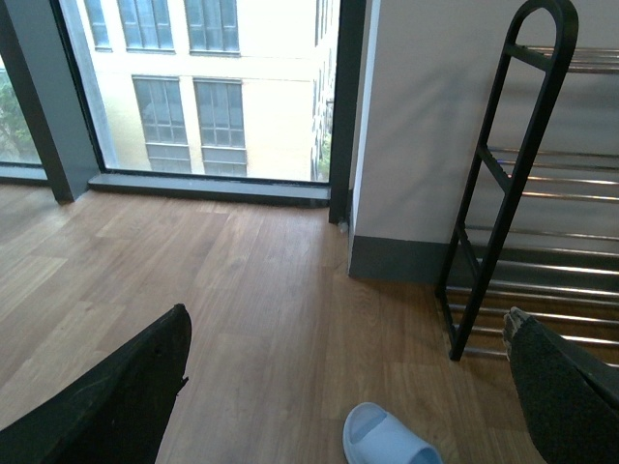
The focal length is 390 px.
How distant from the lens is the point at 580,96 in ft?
0.507

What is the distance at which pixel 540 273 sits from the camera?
22.6cm
